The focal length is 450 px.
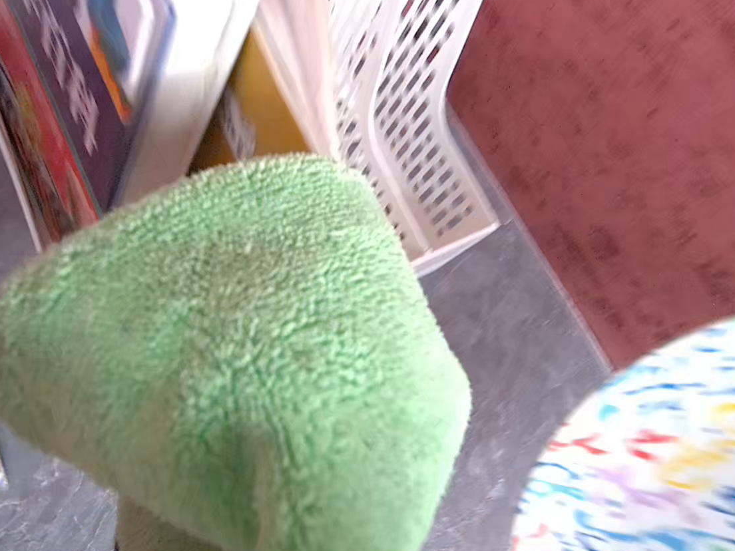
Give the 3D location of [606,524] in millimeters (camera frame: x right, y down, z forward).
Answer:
(86, 85, 175)

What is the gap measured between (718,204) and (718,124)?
0.229 ft

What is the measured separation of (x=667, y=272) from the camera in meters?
0.513

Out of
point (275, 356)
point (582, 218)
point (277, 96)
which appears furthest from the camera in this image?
point (582, 218)

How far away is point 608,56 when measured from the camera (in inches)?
18.73

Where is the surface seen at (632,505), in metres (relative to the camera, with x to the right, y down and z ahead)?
(0.094, 0.077, 0.173)

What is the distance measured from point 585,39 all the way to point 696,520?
0.456 m

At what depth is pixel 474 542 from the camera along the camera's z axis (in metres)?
0.385

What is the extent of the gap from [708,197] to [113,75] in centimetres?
51.6

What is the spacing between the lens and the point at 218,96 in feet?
0.582

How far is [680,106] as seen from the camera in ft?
1.475

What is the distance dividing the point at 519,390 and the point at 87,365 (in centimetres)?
44.9

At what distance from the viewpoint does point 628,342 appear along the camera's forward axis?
0.574 m

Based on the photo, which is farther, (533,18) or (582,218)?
(582,218)

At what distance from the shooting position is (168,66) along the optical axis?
0.469 feet

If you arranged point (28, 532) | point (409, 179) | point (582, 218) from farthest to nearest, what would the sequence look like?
point (582, 218) → point (409, 179) → point (28, 532)

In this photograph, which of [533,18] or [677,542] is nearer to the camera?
[677,542]

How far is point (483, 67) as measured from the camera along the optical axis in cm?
57.8

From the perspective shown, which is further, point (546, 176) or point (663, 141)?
point (546, 176)

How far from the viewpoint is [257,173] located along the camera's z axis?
8.6 cm

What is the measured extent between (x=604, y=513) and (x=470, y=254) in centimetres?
33.4

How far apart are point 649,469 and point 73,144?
0.273 metres

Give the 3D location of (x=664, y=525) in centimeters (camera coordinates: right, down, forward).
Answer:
(10.3, 8.2, 17.1)
